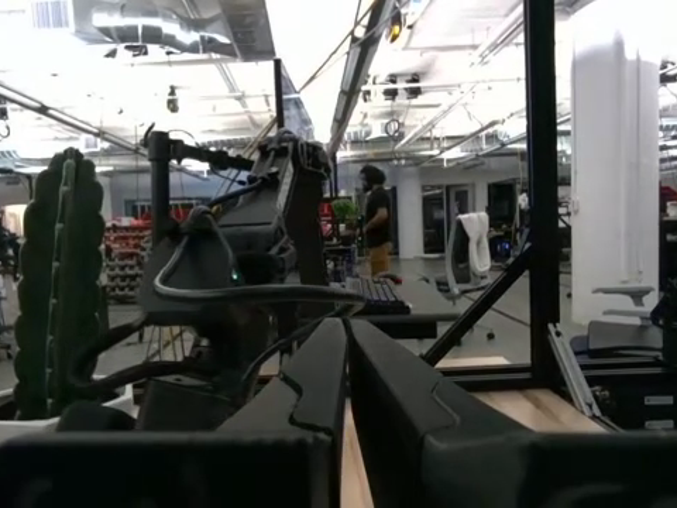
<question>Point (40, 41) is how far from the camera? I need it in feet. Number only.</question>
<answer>11.4</answer>
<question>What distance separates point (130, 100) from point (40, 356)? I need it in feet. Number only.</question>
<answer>16.1</answer>
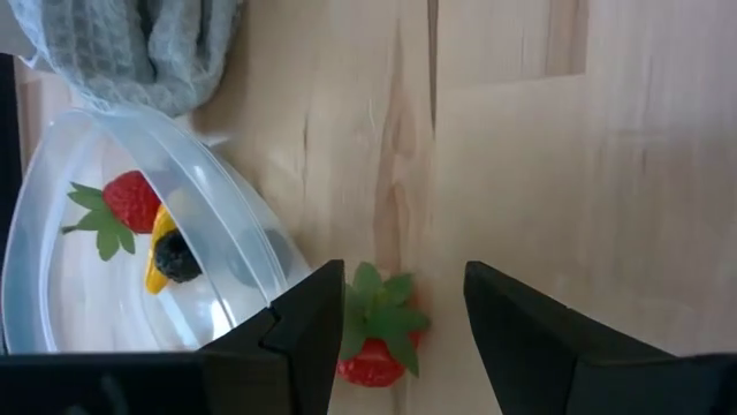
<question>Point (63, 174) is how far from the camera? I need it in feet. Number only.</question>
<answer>0.6</answer>
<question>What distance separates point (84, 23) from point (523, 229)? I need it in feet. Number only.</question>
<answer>0.6</answer>
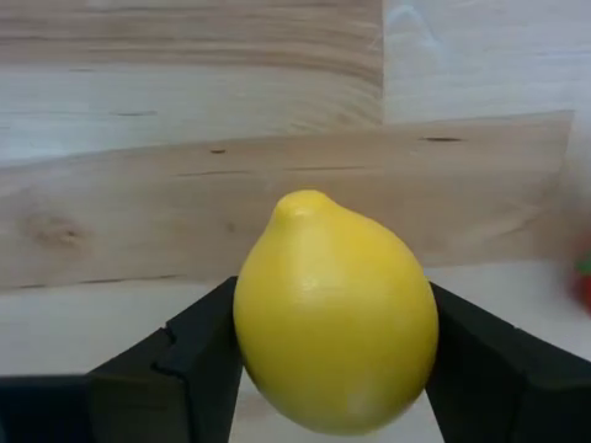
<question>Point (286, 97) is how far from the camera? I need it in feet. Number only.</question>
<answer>0.4</answer>
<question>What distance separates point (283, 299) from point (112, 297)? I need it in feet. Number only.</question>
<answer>0.3</answer>
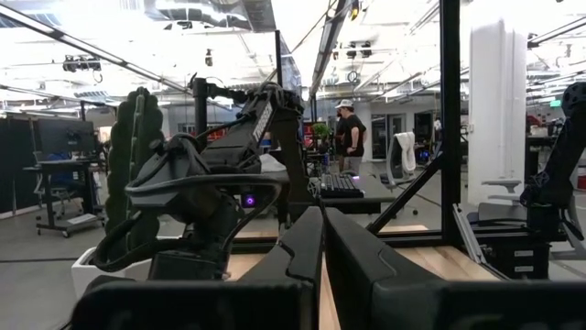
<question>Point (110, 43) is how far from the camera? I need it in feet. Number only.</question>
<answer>13.6</answer>
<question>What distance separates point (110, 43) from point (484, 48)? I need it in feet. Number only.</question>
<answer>15.8</answer>
